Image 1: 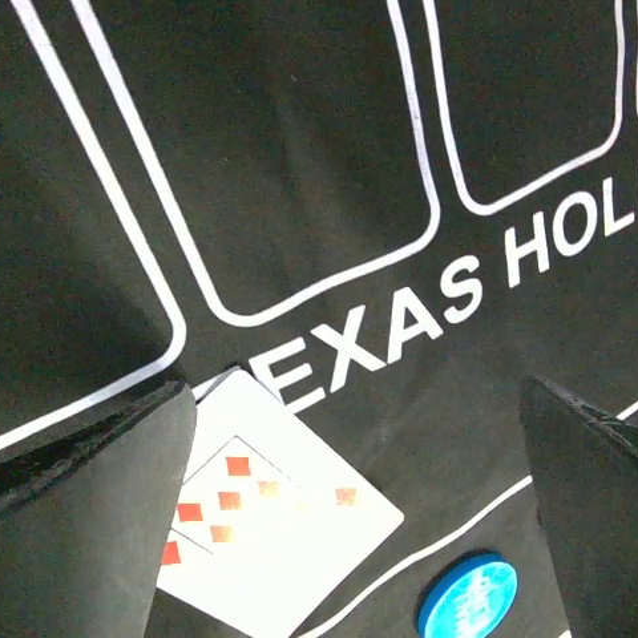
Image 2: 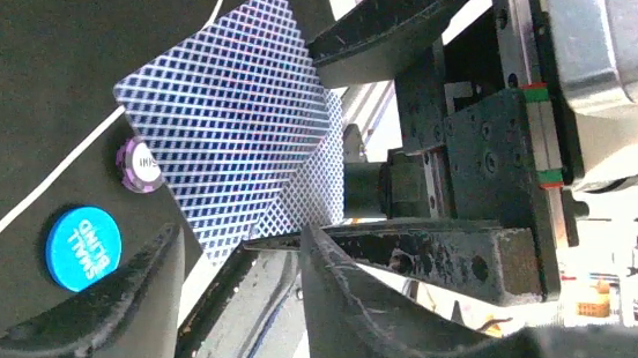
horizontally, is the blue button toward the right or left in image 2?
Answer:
Left.
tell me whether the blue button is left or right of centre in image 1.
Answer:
Right.
